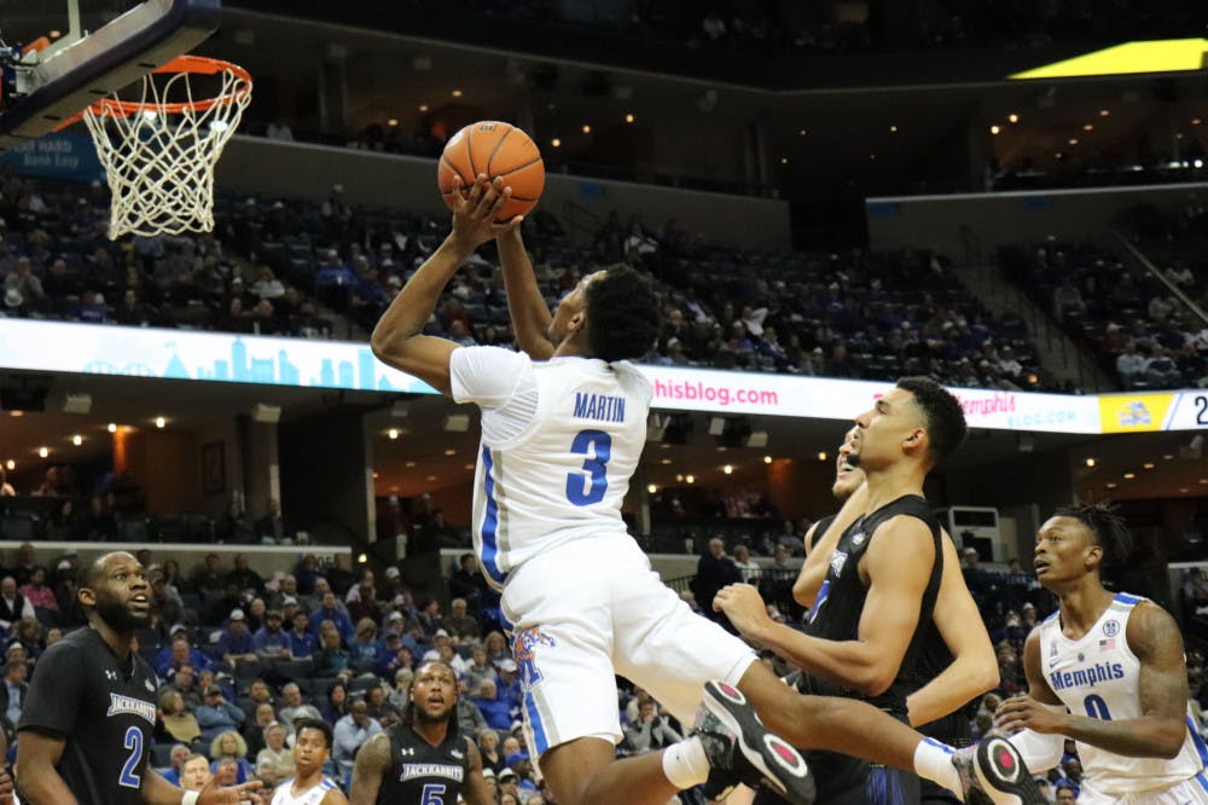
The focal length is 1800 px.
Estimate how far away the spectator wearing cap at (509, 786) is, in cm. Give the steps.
Endpoints: (509, 768), (509, 804)
Physical size ≈ 27.0 cm
Size in pixels = 804 - 768 = 36 px
Distance from the camera = focal length * physical size / size in pixels = 1800 * 27.0 / 36 = 1350.0 cm
